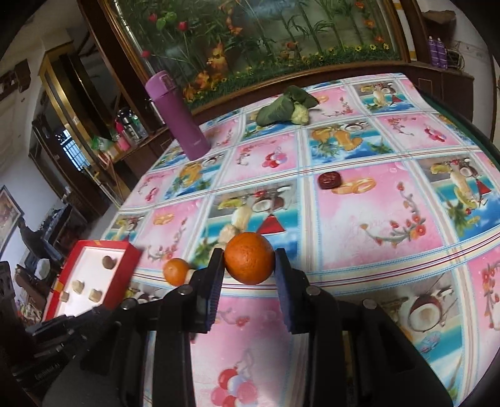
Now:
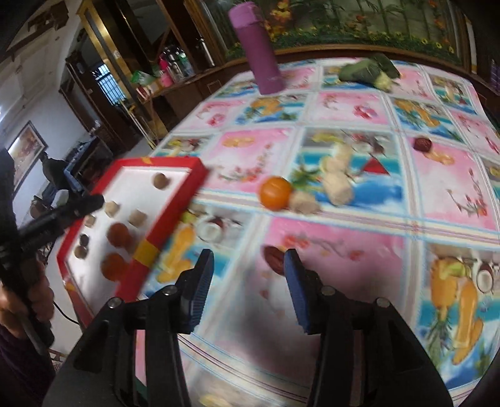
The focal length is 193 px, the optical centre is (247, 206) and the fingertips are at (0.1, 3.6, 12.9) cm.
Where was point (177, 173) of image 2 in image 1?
[118, 254]
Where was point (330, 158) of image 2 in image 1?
[229, 226]
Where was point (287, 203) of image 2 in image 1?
[185, 280]
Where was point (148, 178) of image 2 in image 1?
[100, 259]
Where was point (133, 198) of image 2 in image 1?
[91, 277]
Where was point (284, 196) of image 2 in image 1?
[182, 274]
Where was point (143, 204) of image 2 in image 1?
[98, 283]
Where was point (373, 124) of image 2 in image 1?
[279, 172]
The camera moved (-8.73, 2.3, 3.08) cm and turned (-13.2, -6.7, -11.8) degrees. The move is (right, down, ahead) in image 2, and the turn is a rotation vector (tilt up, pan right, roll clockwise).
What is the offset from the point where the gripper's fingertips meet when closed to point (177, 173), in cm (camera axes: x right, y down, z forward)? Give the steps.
In image 1: (118, 254)
Lens distortion: too large to triangulate
Depth by eye: about 27.7 cm
Right of the camera: about -10.7 cm
Down from the camera: about -5.0 cm
Offset = (right, down, depth) - fingertips = (-10.7, -5.0, 27.7) - (0.1, 3.6, 12.9) = (-10.8, -8.6, 14.8) cm
Between the fingers? no
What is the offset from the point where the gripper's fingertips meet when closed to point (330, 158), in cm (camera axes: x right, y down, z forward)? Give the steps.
In image 1: (229, 226)
Lens distortion: too large to triangulate
Depth by eye: about 18.2 cm
Right of the camera: about 8.6 cm
Down from the camera: about -5.0 cm
Offset = (right, down, depth) - fingertips = (8.6, -5.0, 18.2) - (0.1, 3.6, 12.9) = (8.5, -8.6, 5.3) cm
Between the fingers? no
